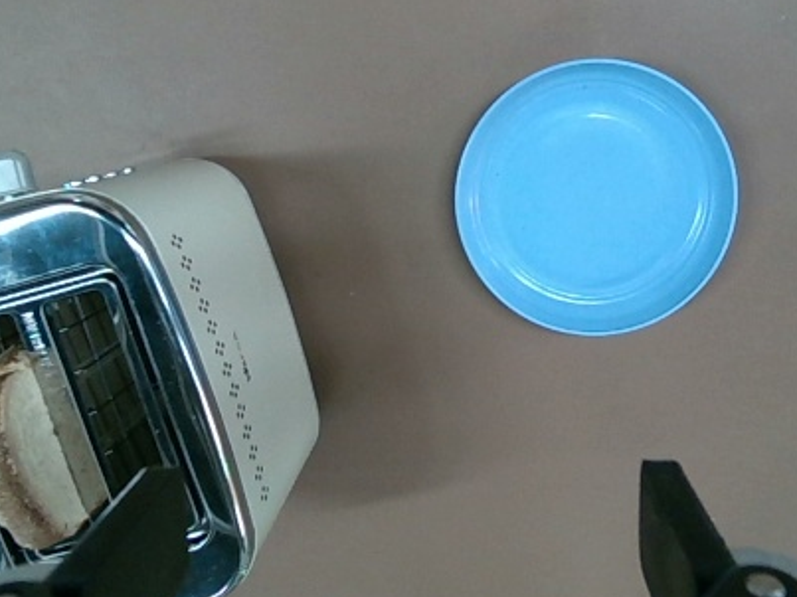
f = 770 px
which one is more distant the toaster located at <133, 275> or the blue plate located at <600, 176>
the blue plate

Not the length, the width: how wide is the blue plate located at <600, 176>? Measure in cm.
~20.0 cm

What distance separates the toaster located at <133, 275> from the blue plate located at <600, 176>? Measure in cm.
~31.8 cm

